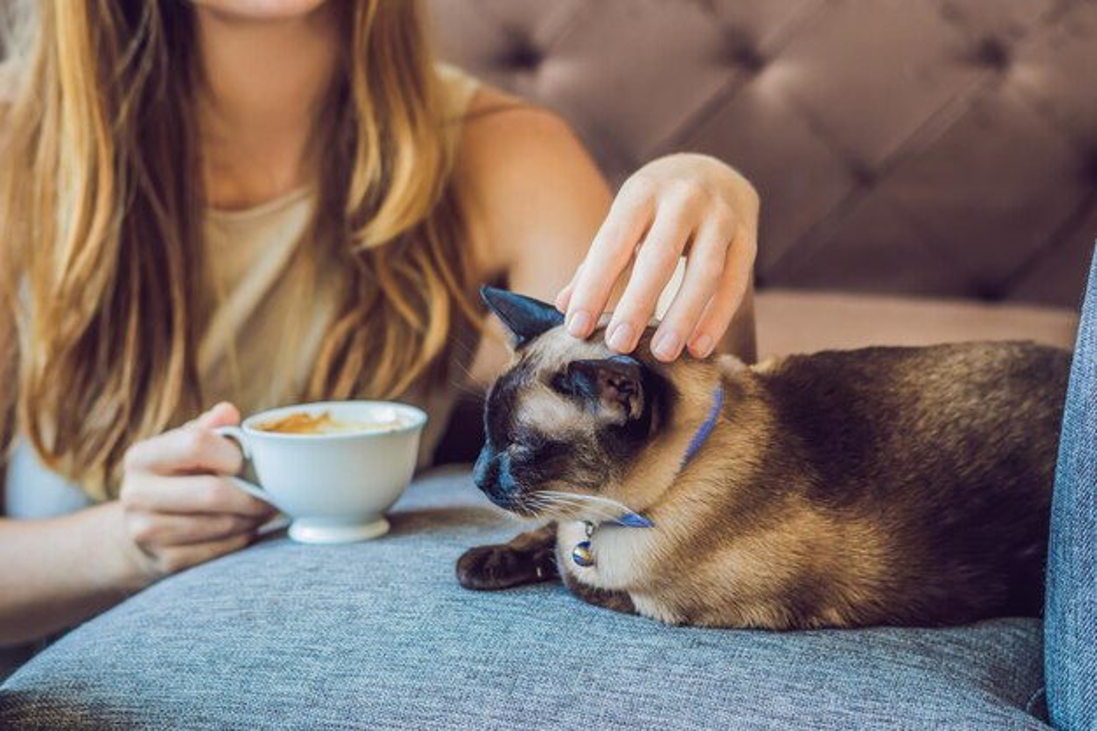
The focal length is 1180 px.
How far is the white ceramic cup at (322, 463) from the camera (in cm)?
90.4
